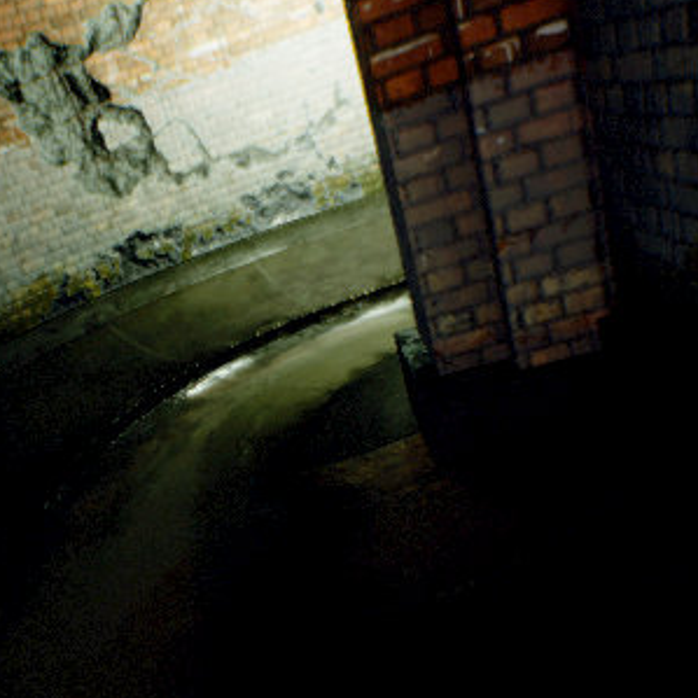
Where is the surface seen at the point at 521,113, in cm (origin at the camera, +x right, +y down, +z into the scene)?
(56, -80, 288)

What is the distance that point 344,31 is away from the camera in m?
7.64

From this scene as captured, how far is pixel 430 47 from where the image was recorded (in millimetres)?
2942

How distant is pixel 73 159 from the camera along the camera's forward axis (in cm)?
687

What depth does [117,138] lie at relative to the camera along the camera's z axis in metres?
7.12

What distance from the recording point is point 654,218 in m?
2.66

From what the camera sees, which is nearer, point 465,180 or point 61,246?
point 465,180

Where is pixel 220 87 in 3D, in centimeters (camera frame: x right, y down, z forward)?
(-131, -250, 749)

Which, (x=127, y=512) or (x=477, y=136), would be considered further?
(x=127, y=512)

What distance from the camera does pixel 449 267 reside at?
318 centimetres

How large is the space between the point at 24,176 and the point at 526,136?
5.13m

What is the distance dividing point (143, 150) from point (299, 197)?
167 cm

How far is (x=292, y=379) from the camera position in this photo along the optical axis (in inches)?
219

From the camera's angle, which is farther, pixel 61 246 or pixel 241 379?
pixel 61 246

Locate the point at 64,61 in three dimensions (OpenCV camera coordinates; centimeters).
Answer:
(-261, -257, 673)

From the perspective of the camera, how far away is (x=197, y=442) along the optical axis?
15.9 ft

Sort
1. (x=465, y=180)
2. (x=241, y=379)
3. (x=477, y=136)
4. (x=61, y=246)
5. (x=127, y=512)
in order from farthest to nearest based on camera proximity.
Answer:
(x=61, y=246)
(x=241, y=379)
(x=127, y=512)
(x=465, y=180)
(x=477, y=136)

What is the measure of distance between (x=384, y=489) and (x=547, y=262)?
1151 mm

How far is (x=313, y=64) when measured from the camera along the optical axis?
25.2 ft

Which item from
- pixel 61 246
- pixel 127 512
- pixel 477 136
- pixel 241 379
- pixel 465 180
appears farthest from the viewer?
pixel 61 246

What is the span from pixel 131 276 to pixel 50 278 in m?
0.87

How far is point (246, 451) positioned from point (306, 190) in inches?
162

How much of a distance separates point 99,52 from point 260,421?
4124 millimetres
